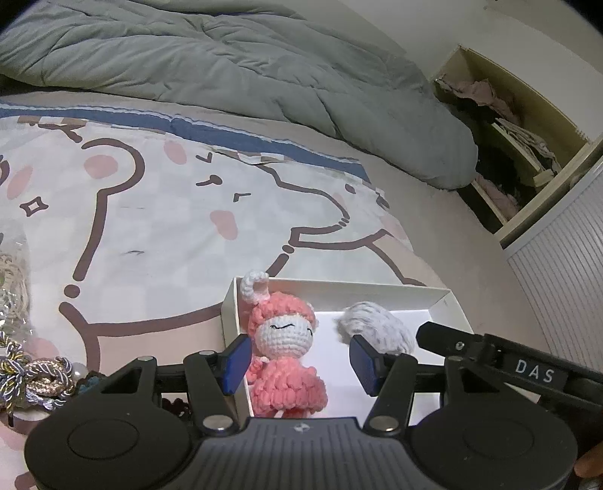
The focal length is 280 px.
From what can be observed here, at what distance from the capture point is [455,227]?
74.4 centimetres

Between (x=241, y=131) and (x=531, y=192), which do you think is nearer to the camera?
(x=241, y=131)

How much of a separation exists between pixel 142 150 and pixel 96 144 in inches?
2.54

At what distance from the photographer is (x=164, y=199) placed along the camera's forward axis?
274 millimetres

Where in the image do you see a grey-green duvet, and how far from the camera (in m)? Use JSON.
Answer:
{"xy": [234, 72], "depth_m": 0.458}

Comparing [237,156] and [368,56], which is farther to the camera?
[368,56]

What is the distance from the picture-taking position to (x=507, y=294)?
0.696 meters

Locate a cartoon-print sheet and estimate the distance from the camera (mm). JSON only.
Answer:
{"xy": [151, 226], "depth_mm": 247}

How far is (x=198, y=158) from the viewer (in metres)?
0.336

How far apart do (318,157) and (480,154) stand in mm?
1062

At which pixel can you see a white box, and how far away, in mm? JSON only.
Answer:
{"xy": [341, 288], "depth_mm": 275}

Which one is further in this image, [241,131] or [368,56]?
[368,56]

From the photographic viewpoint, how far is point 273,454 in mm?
51

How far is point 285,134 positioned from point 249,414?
0.535 metres

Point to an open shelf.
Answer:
(528, 143)

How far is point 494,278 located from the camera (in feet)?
2.280

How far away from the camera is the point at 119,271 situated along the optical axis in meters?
0.206

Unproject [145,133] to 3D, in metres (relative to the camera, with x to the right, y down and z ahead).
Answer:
(-0.211, -0.192, 0.304)

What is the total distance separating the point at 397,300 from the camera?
33.5cm

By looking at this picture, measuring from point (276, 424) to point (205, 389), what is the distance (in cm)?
2.7

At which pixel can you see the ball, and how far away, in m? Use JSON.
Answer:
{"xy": [373, 326], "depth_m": 0.271}

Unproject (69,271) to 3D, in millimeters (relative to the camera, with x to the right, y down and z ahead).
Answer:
(-194, -3, 177)

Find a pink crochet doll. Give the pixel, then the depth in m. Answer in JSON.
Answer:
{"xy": [283, 347], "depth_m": 0.205}
